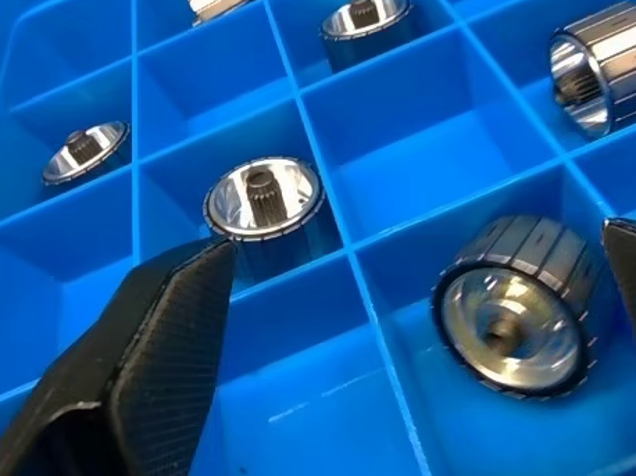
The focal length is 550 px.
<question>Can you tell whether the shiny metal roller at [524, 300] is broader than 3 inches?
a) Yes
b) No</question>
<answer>b</answer>
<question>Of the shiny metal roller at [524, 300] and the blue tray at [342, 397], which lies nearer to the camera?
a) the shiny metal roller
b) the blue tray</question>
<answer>a</answer>
